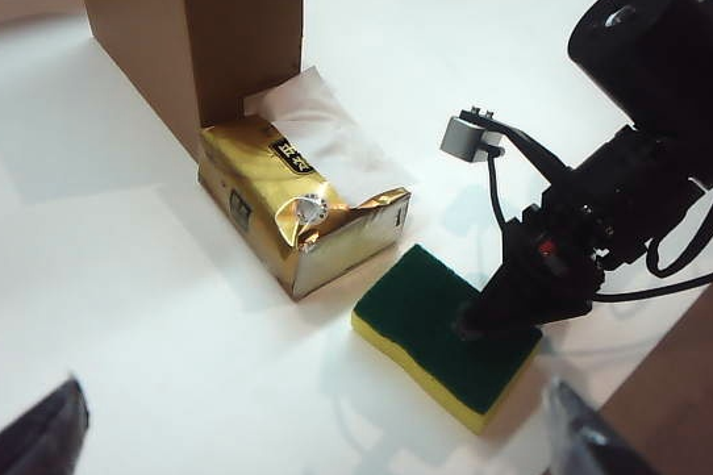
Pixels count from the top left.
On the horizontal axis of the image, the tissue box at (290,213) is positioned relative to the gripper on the left.
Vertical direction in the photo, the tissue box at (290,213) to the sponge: down.
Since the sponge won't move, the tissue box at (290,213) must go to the right in the image to meet it.
